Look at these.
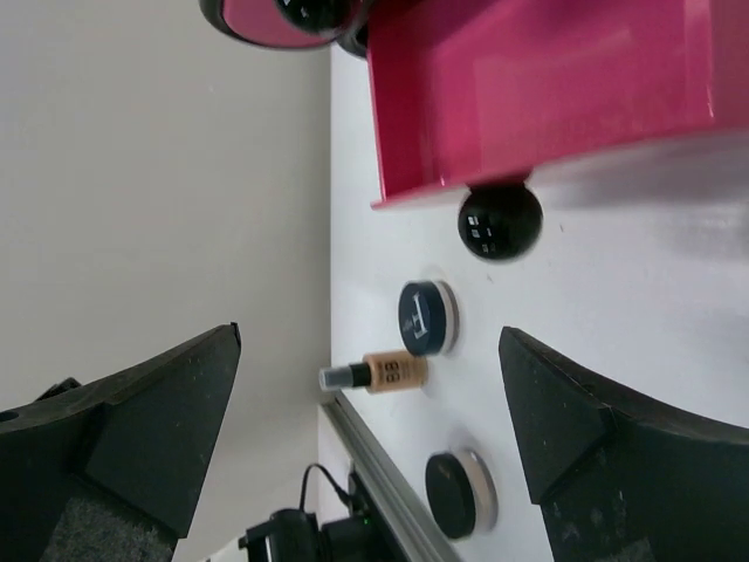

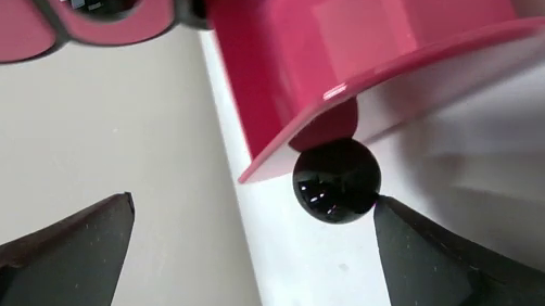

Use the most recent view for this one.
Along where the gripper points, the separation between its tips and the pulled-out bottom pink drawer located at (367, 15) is 5 centimeters.
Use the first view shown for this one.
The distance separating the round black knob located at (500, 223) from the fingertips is 6 centimeters.
